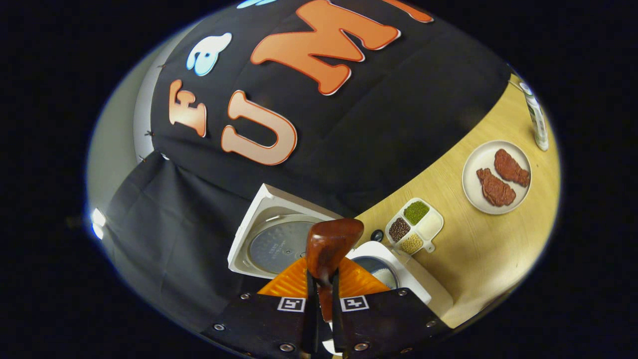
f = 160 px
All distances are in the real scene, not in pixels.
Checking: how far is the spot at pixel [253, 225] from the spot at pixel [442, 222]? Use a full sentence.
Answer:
The spot at pixel [253, 225] and the spot at pixel [442, 222] are 41.4 cm apart.
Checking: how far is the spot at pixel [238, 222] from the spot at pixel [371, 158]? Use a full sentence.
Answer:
The spot at pixel [238, 222] and the spot at pixel [371, 158] are 71.4 cm apart.
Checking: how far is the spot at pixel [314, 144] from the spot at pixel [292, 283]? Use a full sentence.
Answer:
The spot at pixel [314, 144] and the spot at pixel [292, 283] are 48.6 cm apart.
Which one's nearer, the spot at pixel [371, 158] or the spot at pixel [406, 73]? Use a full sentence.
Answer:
Of the spot at pixel [371, 158] and the spot at pixel [406, 73], the shallower in depth is the spot at pixel [406, 73].
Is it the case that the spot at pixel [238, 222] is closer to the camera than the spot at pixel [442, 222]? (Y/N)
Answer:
N.
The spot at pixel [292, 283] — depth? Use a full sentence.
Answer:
From where the picture was taken, the spot at pixel [292, 283] is about 8.7 cm away.
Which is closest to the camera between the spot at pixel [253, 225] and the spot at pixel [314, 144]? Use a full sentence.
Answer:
Between the spot at pixel [253, 225] and the spot at pixel [314, 144], the lens is nearest to the spot at pixel [253, 225].
